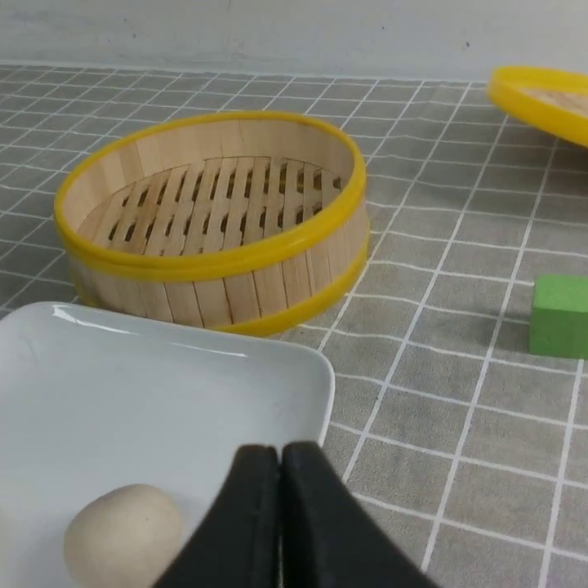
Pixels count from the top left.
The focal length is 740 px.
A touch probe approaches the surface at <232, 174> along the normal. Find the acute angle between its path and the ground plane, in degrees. 85°
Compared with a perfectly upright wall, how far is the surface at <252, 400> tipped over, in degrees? 85°
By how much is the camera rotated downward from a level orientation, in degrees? 36°
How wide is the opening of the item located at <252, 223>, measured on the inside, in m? 0.21 m
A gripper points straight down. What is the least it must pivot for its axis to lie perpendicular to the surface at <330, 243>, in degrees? 89°
